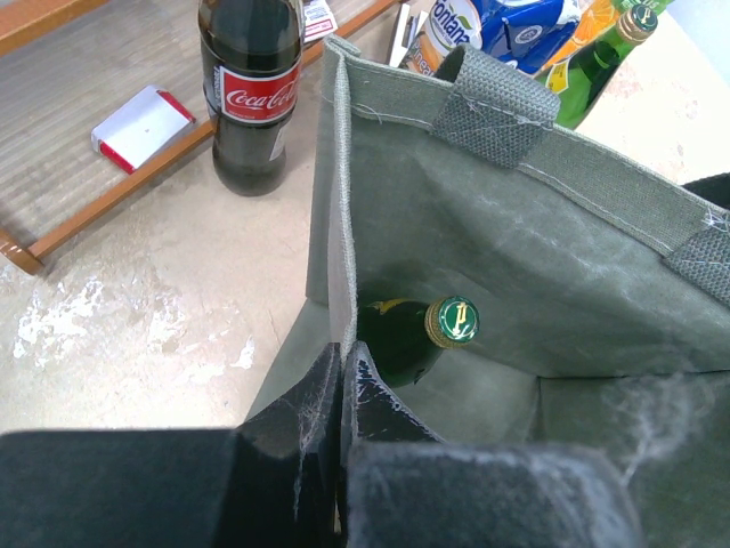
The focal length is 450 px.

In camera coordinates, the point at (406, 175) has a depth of 20.8 cm.
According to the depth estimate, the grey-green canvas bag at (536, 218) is 20.8 cm from the camera.
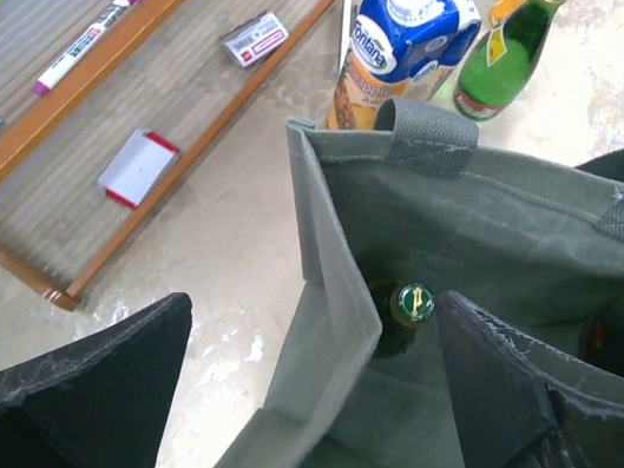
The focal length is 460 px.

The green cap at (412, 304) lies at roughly 28.4 cm from the camera.
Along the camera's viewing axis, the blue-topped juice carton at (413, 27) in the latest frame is 29.1 cm out.
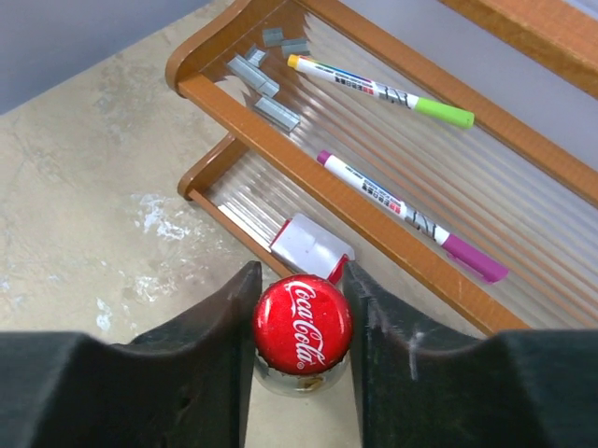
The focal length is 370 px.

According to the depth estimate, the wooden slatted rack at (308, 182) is 24.5 cm from the camera.
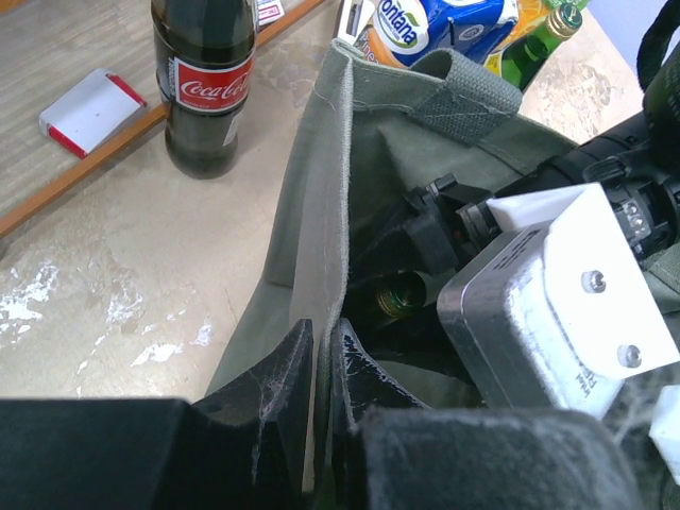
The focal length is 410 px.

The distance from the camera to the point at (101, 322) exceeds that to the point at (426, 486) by 31.6 cm.
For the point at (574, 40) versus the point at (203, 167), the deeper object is the point at (574, 40).
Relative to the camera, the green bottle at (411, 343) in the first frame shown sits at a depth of 27.4 cm.
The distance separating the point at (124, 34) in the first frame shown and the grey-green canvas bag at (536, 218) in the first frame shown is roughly 43.5 cm.
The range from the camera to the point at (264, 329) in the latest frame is 37.5 cm.
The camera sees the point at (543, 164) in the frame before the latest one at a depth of 25.7 cm.
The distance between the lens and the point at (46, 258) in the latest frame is 34.2 cm.
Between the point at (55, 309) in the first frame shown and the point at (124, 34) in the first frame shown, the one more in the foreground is the point at (55, 309) in the first frame shown.
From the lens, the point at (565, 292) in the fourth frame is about 8.7 cm away.
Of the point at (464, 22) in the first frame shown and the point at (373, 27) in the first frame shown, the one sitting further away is the point at (373, 27) in the first frame shown.
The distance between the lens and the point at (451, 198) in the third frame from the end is 25.8 cm.
